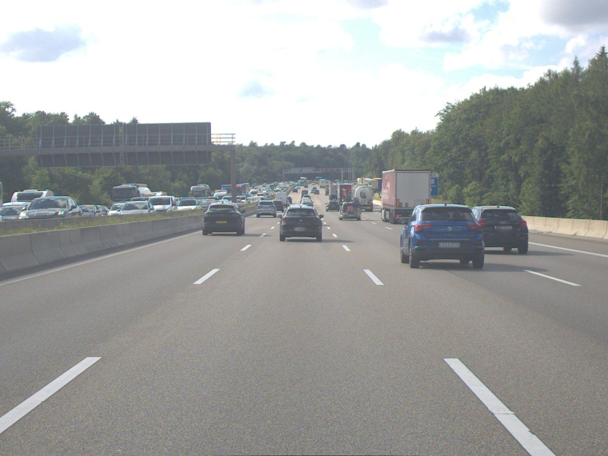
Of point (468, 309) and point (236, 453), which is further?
point (468, 309)

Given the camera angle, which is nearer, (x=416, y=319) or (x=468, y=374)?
(x=468, y=374)

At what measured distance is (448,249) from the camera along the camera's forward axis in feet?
96.7

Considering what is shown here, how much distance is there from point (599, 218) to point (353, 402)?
5106 cm

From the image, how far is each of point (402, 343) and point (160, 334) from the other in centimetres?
288

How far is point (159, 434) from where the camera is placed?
28.3 ft

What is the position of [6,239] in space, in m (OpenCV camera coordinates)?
(-6.32, 0.25, 27.69)

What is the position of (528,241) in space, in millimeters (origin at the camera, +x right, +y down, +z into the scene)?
(6735, 407, 38998)

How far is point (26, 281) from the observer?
25098 millimetres

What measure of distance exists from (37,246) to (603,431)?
23.1 metres

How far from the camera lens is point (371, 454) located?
26.0 ft

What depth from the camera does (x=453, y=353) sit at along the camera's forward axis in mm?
13434

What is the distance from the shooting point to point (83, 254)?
3503 centimetres

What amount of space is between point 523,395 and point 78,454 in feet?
13.4

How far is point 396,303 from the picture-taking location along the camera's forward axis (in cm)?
2010

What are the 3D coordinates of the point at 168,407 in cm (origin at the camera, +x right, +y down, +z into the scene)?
(-103, 135, 988)

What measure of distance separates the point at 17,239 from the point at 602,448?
22.0 m

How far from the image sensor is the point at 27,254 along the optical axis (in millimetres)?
29110

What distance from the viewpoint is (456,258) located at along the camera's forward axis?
97.0ft

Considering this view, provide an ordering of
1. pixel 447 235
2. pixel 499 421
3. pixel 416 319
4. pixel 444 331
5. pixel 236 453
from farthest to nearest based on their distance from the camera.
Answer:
pixel 447 235, pixel 416 319, pixel 444 331, pixel 499 421, pixel 236 453

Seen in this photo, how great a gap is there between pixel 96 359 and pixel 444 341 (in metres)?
4.04

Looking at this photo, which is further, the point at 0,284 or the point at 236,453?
the point at 0,284

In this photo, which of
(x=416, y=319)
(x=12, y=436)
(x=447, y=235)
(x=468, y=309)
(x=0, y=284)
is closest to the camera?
(x=12, y=436)
